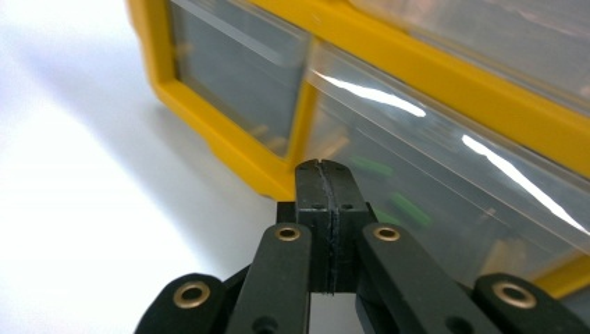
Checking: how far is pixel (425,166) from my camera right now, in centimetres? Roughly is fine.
12

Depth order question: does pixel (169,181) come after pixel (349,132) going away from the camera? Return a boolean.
True

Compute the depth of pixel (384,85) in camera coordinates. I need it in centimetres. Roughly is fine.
11

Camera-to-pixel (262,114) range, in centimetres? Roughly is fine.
18

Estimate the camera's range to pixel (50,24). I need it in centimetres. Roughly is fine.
30

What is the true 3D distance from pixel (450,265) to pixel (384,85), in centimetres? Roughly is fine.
8

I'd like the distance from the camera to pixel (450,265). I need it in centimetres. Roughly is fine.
13

